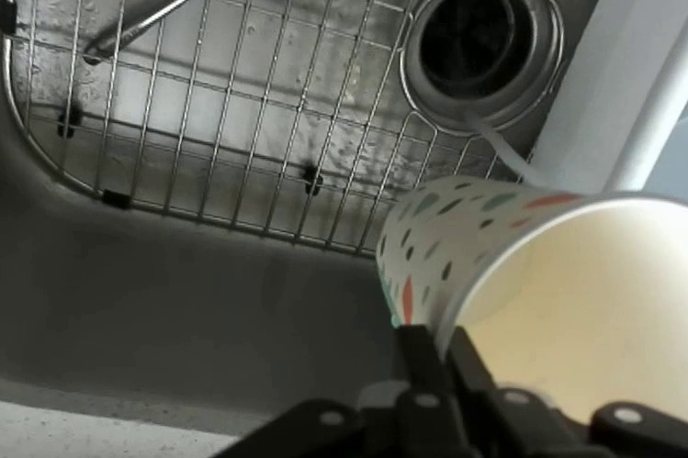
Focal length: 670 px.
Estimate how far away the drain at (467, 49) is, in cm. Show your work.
Actual span: about 12.2 cm
Opposite edges: (403, 49), (561, 49)
Span in the image = 561 - 403 = 158 px
Depth = focal length * actual span / span in the image = 670 * 12.2 / 158 = 51.7 cm
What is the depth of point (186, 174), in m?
0.529
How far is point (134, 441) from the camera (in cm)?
37.0
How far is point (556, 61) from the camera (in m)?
0.512
